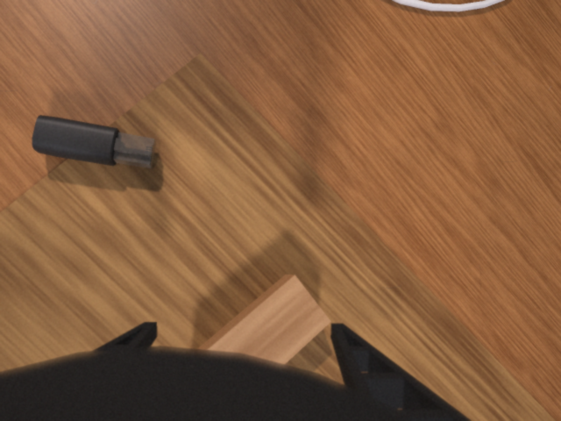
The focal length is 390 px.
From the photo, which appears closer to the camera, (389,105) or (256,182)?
(256,182)

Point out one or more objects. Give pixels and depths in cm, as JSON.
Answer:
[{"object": "plug", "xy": [91, 142], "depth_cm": 15.6}, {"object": "block", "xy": [273, 324], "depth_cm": 15.9}]

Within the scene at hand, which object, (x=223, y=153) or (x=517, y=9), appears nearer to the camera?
(x=223, y=153)

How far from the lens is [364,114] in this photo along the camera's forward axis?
202mm

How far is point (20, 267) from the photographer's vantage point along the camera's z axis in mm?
157

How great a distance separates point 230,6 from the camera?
19.4cm

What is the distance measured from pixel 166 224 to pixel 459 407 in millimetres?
165

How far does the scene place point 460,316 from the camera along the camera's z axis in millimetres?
198

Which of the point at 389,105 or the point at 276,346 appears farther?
the point at 389,105

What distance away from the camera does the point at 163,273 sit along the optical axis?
0.168 meters

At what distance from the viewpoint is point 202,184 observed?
0.582ft

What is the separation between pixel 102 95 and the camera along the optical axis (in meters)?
0.174

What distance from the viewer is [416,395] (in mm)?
94

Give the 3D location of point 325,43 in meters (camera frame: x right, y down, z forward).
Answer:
(0.024, -0.087, 0.203)

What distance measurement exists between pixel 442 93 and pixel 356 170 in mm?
70

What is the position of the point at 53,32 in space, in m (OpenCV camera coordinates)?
(-0.101, -0.079, 0.173)

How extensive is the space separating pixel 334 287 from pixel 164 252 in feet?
0.261

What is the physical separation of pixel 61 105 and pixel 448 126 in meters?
0.192
